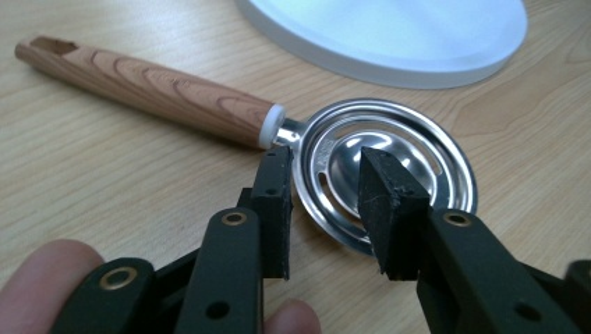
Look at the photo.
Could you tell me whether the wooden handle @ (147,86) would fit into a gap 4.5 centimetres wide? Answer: Yes
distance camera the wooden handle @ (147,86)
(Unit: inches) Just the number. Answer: 5
